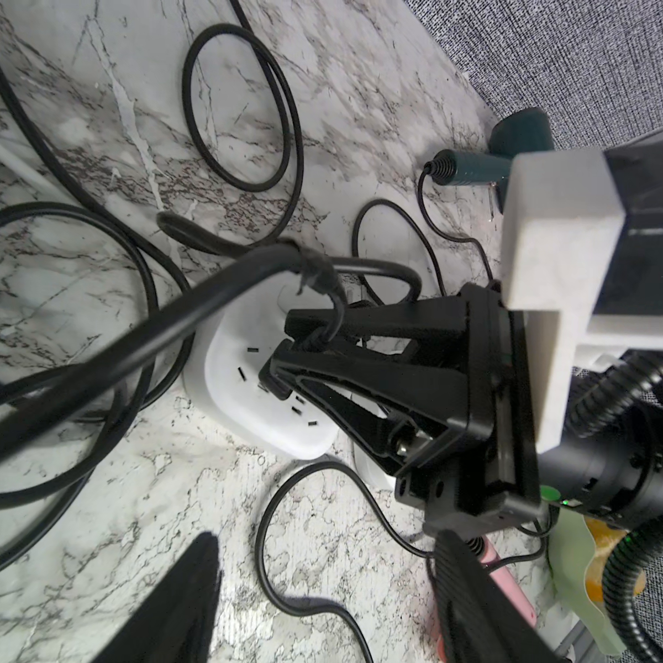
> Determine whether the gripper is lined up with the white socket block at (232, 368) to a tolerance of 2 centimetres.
No.
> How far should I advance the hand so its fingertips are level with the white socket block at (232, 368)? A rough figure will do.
Roughly 9 centimetres ahead of the tips.
